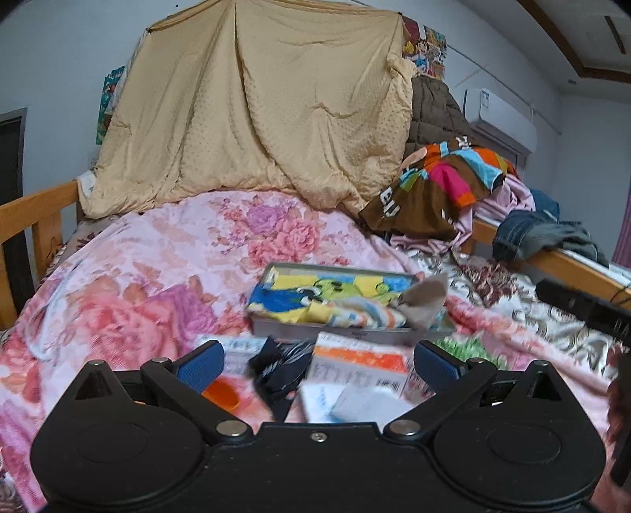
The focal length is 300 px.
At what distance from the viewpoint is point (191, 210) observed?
0.770 metres

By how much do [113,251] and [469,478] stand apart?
0.526 meters

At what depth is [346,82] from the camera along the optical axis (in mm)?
1123

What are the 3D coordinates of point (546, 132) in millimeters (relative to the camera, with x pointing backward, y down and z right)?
(-1986, -1360, 2201)

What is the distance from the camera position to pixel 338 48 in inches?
43.85

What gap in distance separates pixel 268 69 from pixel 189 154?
0.533 metres

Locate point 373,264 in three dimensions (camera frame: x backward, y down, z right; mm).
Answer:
(-811, -24, 148)

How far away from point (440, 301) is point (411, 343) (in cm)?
8.4

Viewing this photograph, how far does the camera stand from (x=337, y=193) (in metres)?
0.920

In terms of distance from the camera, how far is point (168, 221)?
27.06 inches

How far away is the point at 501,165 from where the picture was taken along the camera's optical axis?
0.843m

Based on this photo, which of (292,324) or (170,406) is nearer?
(170,406)

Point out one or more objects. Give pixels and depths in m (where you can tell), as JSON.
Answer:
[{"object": "cartoon-print cloth", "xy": [299, 293], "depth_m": 0.618}, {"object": "shallow grey tray", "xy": [338, 332], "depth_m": 0.452}, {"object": "orange band", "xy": [361, 357]}]

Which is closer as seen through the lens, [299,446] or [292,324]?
[299,446]

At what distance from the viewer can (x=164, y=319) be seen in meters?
0.337

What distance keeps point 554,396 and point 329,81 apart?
137.7cm

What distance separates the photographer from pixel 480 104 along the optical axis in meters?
1.440

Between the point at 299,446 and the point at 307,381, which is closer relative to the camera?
the point at 299,446
